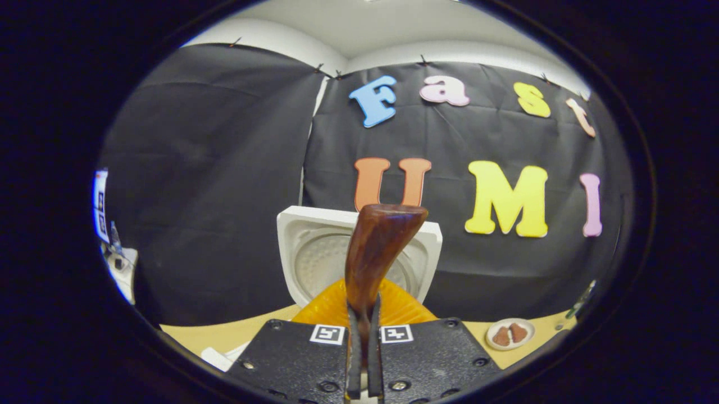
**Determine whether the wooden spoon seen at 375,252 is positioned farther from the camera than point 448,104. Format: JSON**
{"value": false}

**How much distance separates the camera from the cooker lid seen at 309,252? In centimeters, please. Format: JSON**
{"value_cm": 23.8}

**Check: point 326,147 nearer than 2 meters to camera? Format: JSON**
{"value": true}

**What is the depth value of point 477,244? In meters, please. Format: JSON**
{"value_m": 0.540}

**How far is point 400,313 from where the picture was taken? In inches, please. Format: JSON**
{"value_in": 3.4}

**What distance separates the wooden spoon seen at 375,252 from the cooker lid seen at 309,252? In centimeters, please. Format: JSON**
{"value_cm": 18.4}

